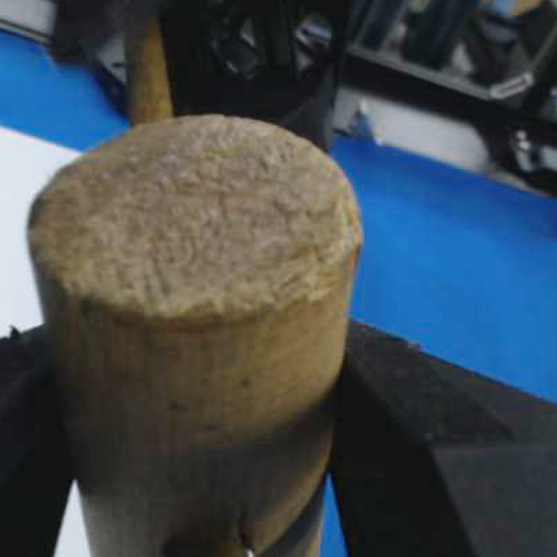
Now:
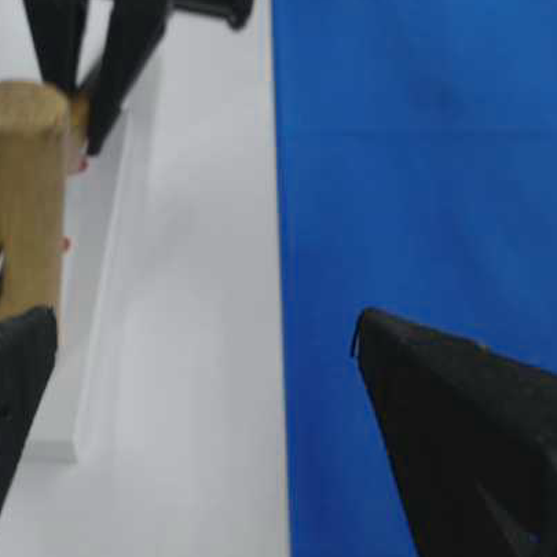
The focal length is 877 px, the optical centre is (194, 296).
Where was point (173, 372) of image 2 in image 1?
out of view
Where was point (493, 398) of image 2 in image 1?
on the gripper
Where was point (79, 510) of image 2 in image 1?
out of view
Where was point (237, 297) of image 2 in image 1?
out of view
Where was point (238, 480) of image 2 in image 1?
out of view
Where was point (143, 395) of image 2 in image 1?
out of view
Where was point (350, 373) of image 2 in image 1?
out of view
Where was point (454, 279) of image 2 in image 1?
out of view
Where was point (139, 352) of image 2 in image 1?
out of view
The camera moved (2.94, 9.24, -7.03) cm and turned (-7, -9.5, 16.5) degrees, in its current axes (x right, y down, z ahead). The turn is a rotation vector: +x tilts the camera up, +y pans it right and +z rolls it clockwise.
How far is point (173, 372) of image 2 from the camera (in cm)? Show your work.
Match in image 1: out of view, so can't triangulate
Estimated depth ≈ 38.6 cm
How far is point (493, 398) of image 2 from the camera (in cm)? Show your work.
Match in image 1: it moves with the camera, so can't triangulate
Estimated depth ≈ 10.8 cm
